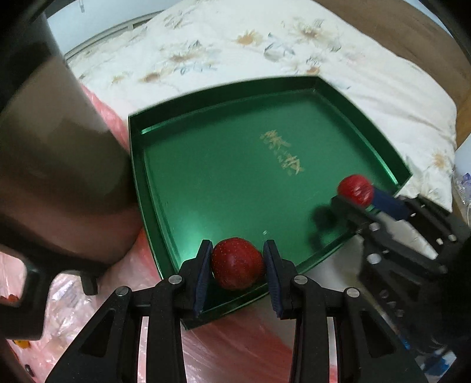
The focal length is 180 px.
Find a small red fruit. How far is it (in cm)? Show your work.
Pixel: (238, 265)
Edges: (212, 270), (261, 256)
Apparent size = sqrt((261 - 212)^2 + (270 - 256)^2) = 51 px
Real size ≈ 3.2 cm
Depth = focal length * real size / apparent size = 180 * 3.2 / 51 = 11.3 cm
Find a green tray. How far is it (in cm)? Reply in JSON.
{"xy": [249, 160], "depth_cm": 18.1}
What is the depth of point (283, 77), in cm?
21.7
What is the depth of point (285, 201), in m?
0.163
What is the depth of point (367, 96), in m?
0.261
